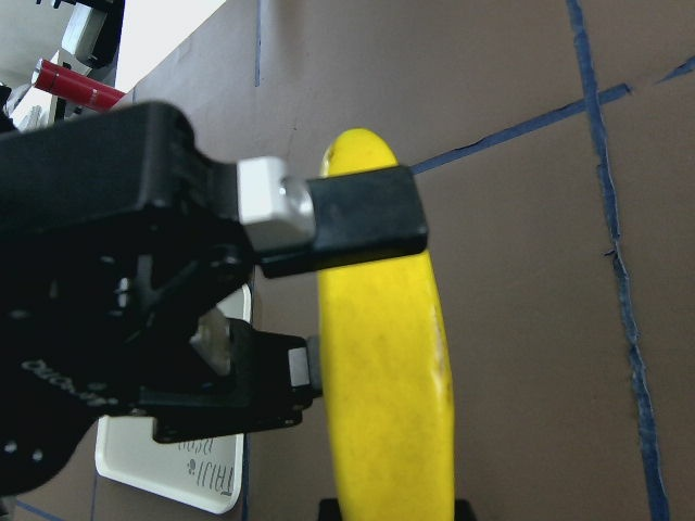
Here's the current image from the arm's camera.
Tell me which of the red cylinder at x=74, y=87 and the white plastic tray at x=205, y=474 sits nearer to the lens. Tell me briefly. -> The white plastic tray is closer to the camera.
